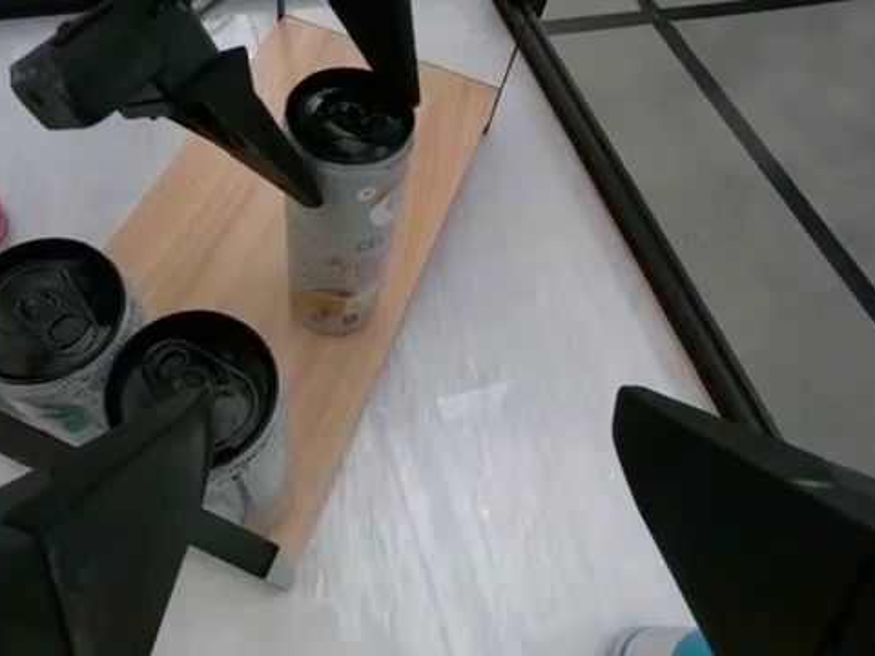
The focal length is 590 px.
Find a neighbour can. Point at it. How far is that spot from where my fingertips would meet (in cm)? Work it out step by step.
Where the fingertips would meet: at (416, 425), depth ≈ 10.9 cm
Neighbour can: at (46, 319), depth ≈ 19.5 cm
Forward = object depth - fingertip depth = 19.5 - 10.9 = 8.6 cm
Right of the fingertips ≈ -11.4 cm
Down from the fingertips ≈ -2.0 cm
Distance = √(forward² + right² + down²) = √(8.6² + (-11.4)² + (-2.0)²) = 14.4 cm
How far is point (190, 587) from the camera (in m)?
0.338
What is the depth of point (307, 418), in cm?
33.9
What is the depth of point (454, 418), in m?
0.397
